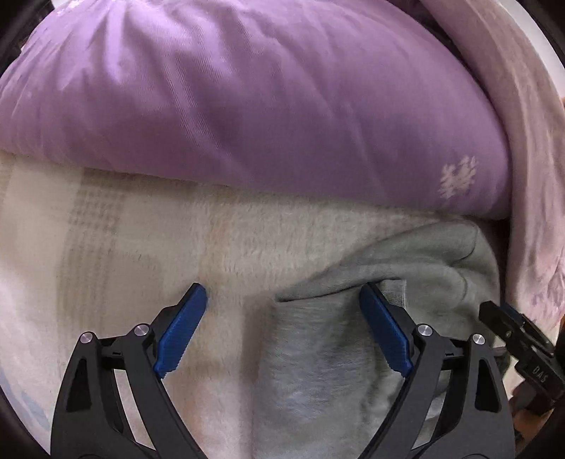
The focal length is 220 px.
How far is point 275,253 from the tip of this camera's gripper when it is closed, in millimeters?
30

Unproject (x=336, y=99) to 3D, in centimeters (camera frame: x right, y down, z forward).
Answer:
(1.9, -4.4, 6.4)

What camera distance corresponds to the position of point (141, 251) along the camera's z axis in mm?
100

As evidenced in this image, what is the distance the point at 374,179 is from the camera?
0.300ft

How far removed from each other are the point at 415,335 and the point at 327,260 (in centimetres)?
6.1

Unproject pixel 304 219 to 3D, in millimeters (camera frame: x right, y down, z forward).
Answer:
(12, -5, 117)

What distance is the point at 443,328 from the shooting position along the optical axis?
0.109m

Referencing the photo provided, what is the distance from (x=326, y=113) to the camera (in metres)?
0.067

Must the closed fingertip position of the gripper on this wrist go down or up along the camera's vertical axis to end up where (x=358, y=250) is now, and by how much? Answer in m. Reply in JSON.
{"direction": "up", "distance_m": 0.022}

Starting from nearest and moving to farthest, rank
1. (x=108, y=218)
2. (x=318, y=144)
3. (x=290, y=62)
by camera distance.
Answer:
(x=290, y=62) < (x=318, y=144) < (x=108, y=218)

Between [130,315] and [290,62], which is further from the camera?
[130,315]

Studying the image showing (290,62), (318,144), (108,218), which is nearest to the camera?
(290,62)

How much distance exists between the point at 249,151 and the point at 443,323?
16.2 centimetres

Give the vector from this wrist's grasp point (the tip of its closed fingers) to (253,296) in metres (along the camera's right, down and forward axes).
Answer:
(-0.015, 0.000, -0.026)

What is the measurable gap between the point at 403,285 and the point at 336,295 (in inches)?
1.46

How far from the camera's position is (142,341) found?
0.201 feet

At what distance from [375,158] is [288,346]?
9.4 centimetres

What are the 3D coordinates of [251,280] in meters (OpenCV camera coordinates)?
(-0.016, 0.026, 0.106)

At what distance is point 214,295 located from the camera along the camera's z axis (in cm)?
10.1

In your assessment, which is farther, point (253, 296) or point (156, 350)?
point (253, 296)

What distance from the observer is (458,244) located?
0.109 metres

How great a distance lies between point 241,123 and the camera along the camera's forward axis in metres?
0.069

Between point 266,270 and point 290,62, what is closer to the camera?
point 290,62

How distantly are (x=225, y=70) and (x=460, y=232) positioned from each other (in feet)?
0.520

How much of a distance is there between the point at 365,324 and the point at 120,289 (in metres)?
0.136

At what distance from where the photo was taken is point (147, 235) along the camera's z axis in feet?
0.335

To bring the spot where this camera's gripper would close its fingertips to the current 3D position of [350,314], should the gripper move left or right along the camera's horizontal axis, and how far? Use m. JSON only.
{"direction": "right", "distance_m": 0.036}
